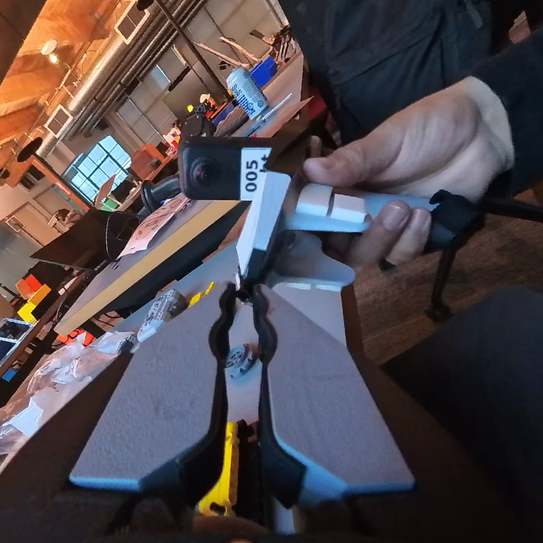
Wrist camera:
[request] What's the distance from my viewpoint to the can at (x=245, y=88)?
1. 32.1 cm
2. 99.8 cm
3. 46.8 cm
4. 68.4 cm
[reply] 2. 99.8 cm
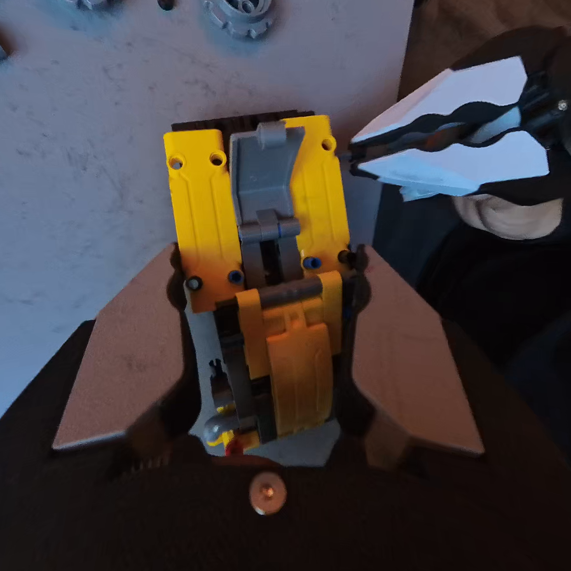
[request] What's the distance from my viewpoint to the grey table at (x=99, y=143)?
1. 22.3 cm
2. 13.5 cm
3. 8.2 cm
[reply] 2. 13.5 cm
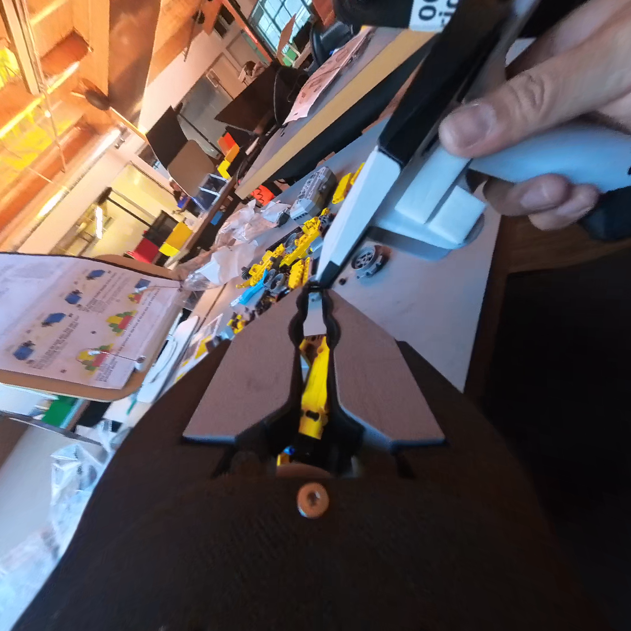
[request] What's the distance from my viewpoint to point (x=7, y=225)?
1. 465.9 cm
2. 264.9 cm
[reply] 1. 465.9 cm
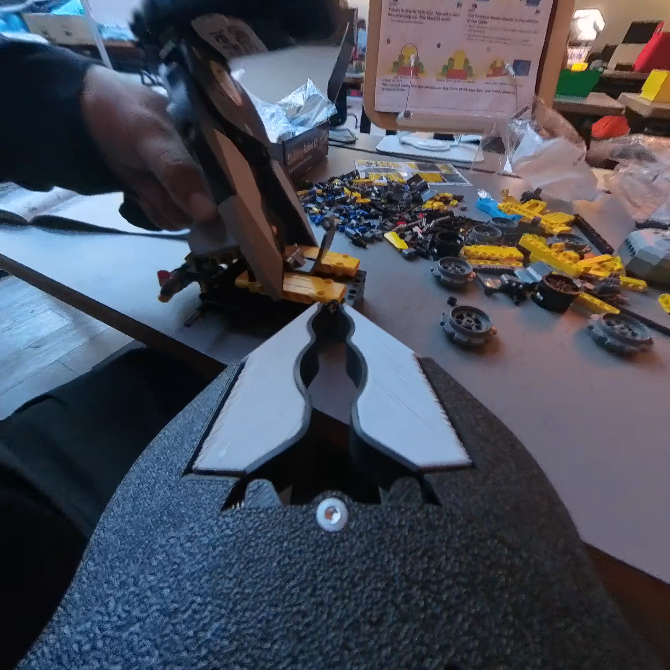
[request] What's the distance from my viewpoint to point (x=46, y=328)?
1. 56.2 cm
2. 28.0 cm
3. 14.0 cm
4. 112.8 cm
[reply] 4. 112.8 cm
